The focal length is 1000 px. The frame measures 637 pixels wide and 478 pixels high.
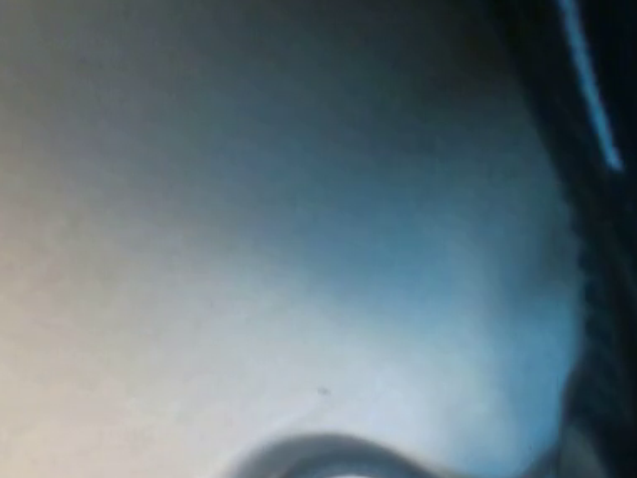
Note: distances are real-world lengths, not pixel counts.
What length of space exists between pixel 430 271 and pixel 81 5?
6.0cm

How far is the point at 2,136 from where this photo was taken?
137 mm

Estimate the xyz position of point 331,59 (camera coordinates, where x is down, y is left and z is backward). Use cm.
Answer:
(-2.4, -0.2, -13.9)

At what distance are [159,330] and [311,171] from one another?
0.102 ft

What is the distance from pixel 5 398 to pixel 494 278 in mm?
70

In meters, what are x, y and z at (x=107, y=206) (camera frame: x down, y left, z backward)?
(-0.005, 0.029, -0.139)

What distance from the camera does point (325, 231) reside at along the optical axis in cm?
14.1

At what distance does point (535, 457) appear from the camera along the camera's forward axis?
14.5cm

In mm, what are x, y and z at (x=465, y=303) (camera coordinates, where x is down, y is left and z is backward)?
(9, -21, -142)

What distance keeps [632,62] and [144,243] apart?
0.218 feet

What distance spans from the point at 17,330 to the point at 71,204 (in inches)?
0.74

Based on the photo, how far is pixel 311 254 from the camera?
141 mm

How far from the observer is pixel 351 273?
14.1 cm

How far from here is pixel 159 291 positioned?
0.461ft

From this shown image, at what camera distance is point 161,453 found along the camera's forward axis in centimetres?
13.9

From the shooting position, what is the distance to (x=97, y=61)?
0.137m

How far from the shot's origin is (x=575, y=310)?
0.469 feet

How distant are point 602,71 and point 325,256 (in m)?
0.045
